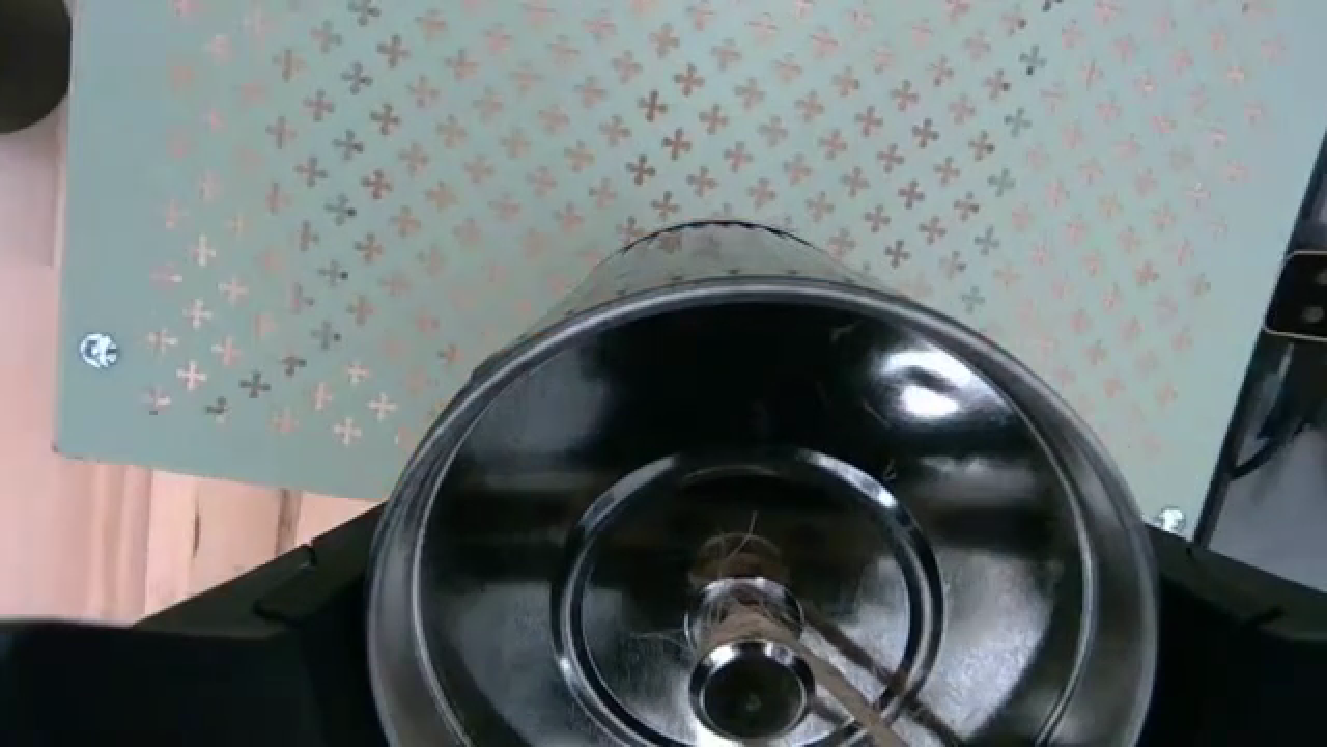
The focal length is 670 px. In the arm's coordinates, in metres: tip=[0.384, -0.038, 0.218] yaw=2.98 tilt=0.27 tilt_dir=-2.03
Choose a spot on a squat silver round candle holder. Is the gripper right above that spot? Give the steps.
Squat silver round candle holder: pixel (757, 592)
Where the gripper would land: (731, 496)
Error right in the picture ~ -0.004 m
Error up in the picture ~ 0.000 m
Picture right, in the arm's axes = (cos(yaw), sin(yaw)) = (cos(2.98), sin(2.98)) = (-0.987, 0.161)
Picture up, in the arm's axes = (-sin(yaw), cos(yaw)) = (-0.161, -0.987)
Move = error right * picture right + error up * picture up = -0.004 * (-0.987, 0.161) + 0.000 * (-0.161, -0.987) = (0.004, -0.001) m
New position = tip + move = (0.384, -0.038) + (0.004, -0.001) = (0.388, -0.039) m
Length of the move = sqrt(0.004**2 + (-0.001)**2) = 0.004 m
Lined up (within 0.02 m)? 0.004 < 0.02, so yes
